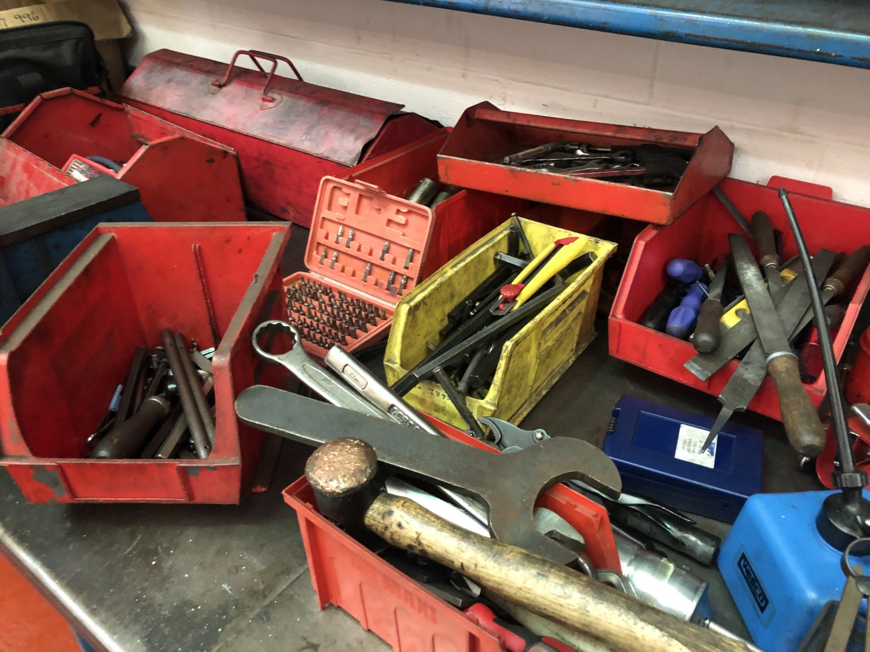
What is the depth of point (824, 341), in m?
0.61
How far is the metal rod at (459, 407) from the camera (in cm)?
75.4
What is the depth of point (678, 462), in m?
0.70
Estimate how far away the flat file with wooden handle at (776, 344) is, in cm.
65.4
